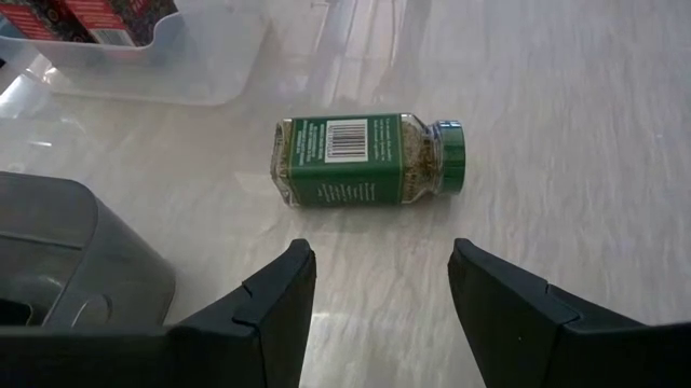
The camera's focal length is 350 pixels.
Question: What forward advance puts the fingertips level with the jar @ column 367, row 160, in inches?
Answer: 3.5 inches.

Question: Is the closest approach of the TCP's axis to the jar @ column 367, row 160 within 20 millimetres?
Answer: Yes.

